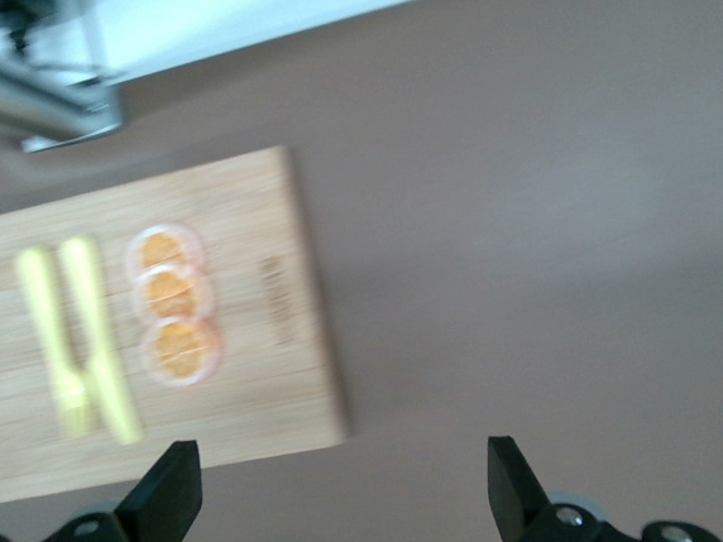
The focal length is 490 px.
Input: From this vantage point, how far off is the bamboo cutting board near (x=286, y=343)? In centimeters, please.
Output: I'd say 39.0 cm.
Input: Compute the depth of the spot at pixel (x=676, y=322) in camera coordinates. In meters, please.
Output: 0.361 m from the camera.
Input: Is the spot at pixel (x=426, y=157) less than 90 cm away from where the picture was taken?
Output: Yes.
